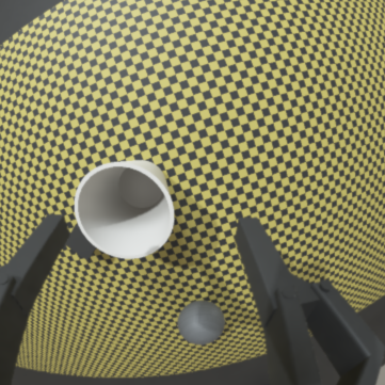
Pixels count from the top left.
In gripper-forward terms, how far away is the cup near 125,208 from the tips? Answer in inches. 5 in.
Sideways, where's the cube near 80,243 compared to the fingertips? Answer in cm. Roughly 9 cm left.
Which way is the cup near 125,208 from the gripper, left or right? Looks like left.
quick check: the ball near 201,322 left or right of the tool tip Right!
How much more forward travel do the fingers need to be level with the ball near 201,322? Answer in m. About 0.06 m, forward only.
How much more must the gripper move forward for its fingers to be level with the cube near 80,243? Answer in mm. The cube near 80,243 is 99 mm ahead.
